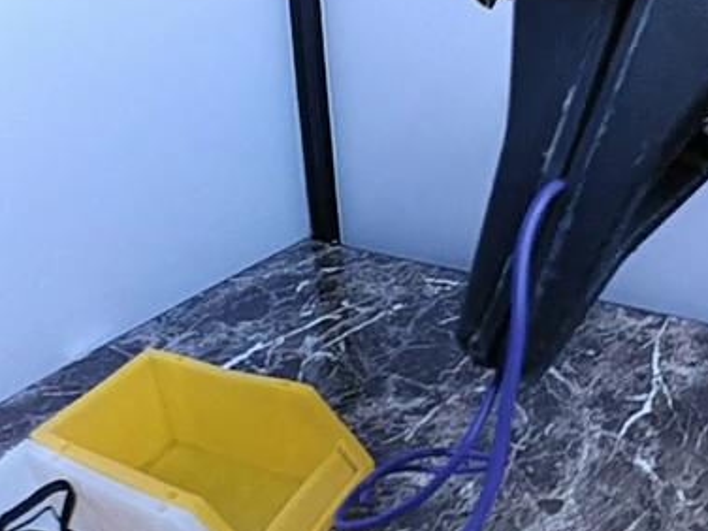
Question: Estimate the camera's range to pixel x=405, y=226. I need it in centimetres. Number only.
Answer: 84.6

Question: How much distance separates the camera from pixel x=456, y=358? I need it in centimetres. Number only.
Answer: 55.0

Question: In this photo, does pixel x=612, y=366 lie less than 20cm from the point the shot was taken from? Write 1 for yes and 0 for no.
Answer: 0

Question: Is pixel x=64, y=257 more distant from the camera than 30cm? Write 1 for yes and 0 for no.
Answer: 1

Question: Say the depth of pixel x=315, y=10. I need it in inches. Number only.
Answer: 31.3

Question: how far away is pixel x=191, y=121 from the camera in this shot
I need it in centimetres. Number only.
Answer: 71.5

